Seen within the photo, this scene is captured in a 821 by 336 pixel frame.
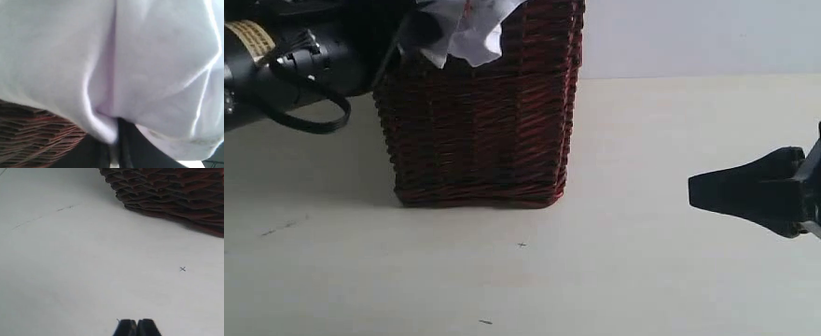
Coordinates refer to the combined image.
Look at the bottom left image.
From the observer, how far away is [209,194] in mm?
328

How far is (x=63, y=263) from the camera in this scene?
1.661ft

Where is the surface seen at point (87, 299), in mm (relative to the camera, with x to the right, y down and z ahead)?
(-36, 69, 433)

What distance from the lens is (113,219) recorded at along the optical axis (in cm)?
50.6

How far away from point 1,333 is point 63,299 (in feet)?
0.39

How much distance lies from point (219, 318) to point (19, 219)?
489 mm

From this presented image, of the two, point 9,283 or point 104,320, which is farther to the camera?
point 9,283

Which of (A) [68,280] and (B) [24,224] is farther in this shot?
(B) [24,224]

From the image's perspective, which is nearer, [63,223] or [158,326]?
[158,326]

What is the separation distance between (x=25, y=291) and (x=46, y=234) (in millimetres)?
121

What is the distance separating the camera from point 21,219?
25.86 inches

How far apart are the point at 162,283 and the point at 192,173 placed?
0.14 metres

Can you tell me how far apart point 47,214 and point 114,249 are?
21.5 cm

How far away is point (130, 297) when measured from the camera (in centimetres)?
39.6

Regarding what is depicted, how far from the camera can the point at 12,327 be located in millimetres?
481

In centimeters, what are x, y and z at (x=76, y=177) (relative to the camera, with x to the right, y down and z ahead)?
(-7.4, -15.7, 64.3)

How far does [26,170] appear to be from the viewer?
2.561 ft

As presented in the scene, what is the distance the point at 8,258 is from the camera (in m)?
0.60

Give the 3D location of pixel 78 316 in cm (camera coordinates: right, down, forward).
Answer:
(-4.7, 9.1, 42.4)

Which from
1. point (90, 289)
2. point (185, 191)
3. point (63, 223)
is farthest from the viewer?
point (63, 223)

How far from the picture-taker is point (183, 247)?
397 millimetres

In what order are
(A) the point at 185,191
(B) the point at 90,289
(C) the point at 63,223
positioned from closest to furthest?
(A) the point at 185,191 → (B) the point at 90,289 → (C) the point at 63,223

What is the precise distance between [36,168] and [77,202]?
0.24 metres
